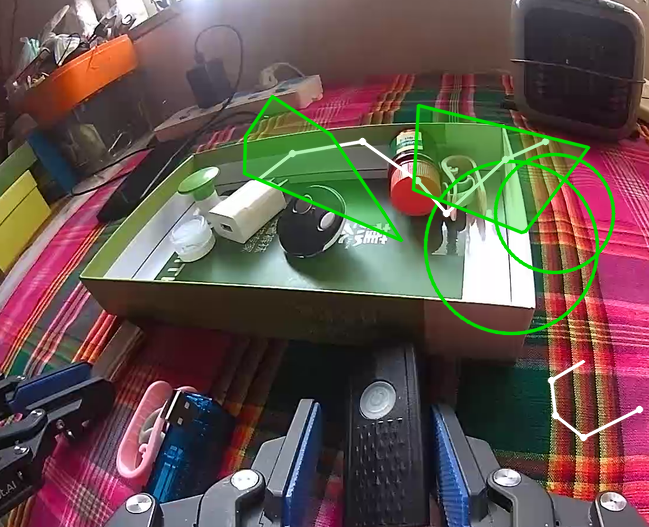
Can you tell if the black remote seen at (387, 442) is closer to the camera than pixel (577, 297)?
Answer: Yes
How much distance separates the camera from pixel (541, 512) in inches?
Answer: Depth: 2.0 inches.
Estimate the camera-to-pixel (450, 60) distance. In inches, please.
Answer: 16.3 inches, roughly.
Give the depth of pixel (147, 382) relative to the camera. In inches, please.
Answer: Estimated at 6.6 inches.
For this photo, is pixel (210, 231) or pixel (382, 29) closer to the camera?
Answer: Going with pixel (210, 231).
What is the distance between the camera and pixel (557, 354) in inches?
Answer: That's 4.7 inches.
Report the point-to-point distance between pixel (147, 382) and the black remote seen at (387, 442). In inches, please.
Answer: I'd say 5.3 inches.
